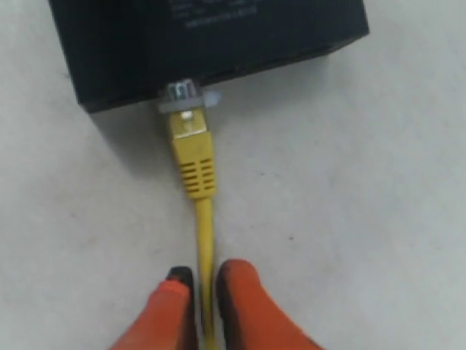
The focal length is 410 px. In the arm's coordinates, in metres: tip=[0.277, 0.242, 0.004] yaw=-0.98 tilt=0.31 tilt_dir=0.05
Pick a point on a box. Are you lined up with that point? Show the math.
Box: at (206, 43)
Going straight down, the gripper lands at: (207, 297)
Error right in the image ≈ -0.004 m
Error up in the image ≈ 0.070 m
Image right, in the arm's axes = (cos(yaw), sin(yaw)) = (cos(-0.98), sin(-0.98)) = (0.557, -0.830)
Image up, in the arm's axes = (-sin(yaw), cos(yaw)) = (0.830, 0.557)
Move = error right * image right + error up * image up = -0.004 * (0.557, -0.830) + 0.070 * (0.830, 0.557) = (0.056, 0.042) m
Target = tip + move = (0.277, 0.242) + (0.056, 0.042) = (0.333, 0.284) m
Distance to move = sqrt(0.056^2 + 0.042^2) = 0.070 m
Lined up (within 0.02 m)? 0.070 >= 0.02, so no
